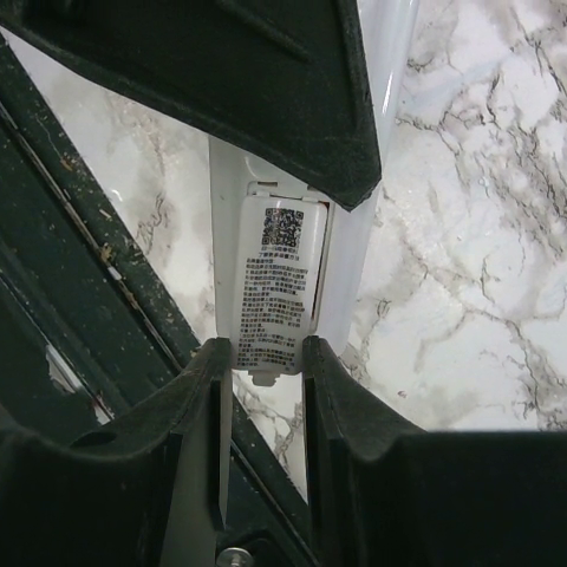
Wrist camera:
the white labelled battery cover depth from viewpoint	13 cm
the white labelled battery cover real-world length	5 cm
